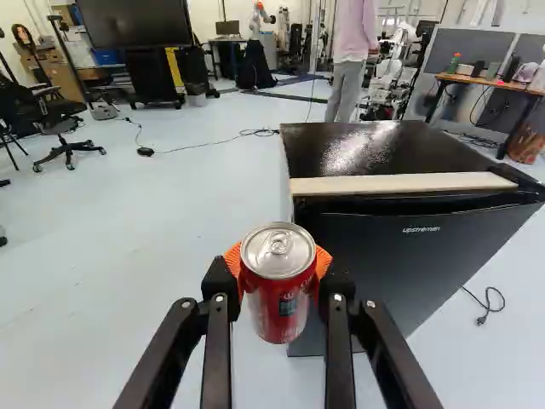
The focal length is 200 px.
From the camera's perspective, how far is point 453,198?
1.213 ft

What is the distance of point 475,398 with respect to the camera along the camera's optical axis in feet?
2.421

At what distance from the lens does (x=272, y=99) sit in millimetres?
4349

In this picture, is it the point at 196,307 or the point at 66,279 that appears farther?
the point at 66,279

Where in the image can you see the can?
(278, 294)

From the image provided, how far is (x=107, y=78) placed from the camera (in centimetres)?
408.9

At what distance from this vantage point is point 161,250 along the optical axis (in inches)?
48.83

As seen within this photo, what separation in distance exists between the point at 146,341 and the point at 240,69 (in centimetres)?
581.9

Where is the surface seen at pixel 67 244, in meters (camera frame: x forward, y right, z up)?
(1.253, -1.352, -0.197)

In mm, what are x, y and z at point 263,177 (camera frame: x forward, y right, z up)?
(1920, -167, 340)

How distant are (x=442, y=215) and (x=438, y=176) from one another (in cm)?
8.8

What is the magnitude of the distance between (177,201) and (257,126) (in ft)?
6.202

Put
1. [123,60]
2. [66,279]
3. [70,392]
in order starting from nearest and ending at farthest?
[70,392], [66,279], [123,60]

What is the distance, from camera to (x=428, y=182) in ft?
1.244

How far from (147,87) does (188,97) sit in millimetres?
656

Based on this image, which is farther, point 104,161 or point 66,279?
point 104,161

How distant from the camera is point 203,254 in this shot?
1227mm

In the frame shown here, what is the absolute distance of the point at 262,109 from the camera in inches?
146.40
